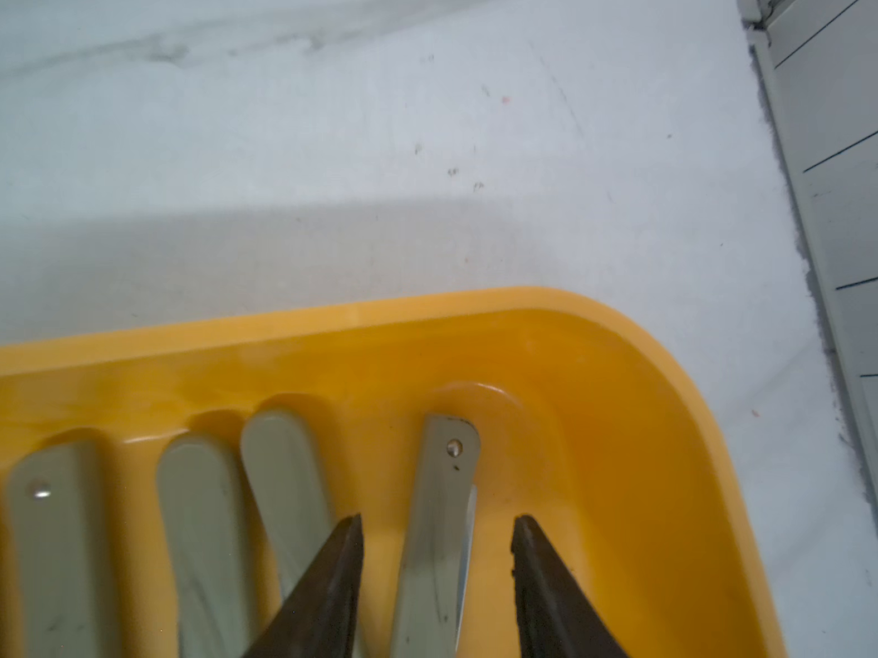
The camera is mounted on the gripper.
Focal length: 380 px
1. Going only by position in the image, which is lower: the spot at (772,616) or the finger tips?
The spot at (772,616).
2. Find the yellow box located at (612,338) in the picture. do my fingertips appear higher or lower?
Lower.
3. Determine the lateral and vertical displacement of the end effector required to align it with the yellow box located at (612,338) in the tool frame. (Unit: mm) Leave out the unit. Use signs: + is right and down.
44, -42
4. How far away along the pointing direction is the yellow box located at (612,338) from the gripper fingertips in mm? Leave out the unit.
22
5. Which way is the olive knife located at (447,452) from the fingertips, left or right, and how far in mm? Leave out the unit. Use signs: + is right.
2
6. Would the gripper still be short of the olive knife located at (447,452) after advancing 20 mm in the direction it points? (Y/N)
Y.
